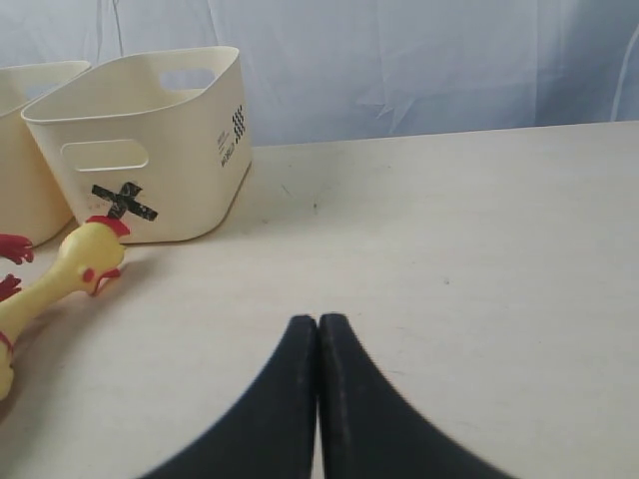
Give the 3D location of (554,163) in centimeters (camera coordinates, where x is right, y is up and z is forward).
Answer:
(26.7, 6.4, 56.0)

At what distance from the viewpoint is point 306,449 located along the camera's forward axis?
0.068 metres

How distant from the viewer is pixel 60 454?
12.49 inches

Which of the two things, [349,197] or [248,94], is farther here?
[248,94]

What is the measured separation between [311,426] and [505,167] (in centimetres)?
54.1

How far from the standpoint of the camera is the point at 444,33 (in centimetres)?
70.1

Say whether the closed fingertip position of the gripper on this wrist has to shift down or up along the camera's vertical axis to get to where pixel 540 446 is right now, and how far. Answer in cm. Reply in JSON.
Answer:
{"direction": "down", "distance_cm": 9.8}

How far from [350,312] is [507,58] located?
1.647 ft

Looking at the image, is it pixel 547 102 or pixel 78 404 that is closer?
pixel 78 404

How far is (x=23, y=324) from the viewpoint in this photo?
373 mm

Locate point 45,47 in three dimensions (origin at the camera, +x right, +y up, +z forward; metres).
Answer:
(-0.447, 0.283, 0.816)

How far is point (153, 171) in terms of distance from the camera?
464 millimetres

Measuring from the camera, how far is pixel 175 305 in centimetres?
42.8

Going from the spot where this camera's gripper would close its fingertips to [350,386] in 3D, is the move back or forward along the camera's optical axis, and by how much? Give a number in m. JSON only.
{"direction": "back", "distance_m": 0.037}

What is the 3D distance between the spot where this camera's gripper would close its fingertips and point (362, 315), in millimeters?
274

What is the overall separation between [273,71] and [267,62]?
16 millimetres

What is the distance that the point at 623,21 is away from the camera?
2.171 ft

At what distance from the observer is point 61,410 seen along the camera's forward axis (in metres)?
0.347

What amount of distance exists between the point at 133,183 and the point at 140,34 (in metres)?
0.403

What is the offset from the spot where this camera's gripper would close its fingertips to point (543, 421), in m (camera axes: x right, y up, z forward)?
(0.135, -0.089, 0.176)

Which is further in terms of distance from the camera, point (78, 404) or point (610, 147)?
point (610, 147)

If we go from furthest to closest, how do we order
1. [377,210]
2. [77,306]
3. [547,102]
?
[547,102]
[377,210]
[77,306]

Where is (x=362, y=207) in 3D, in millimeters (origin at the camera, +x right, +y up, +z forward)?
(49, 14, 531)

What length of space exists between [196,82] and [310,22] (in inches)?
7.42

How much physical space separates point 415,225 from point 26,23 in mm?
720

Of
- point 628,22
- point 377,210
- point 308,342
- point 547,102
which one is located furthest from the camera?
point 547,102

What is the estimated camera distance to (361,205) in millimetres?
533
